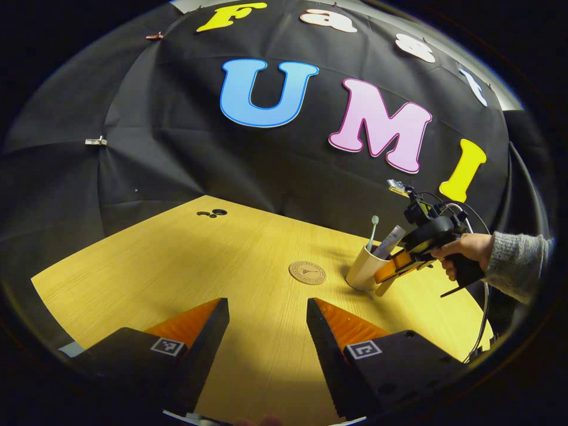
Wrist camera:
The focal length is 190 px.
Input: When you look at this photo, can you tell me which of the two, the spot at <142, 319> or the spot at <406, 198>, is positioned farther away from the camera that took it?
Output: spot at <406, 198>
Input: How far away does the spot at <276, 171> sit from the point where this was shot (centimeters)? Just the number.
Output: 65.3
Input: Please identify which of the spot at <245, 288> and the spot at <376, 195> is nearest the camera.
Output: spot at <245, 288>
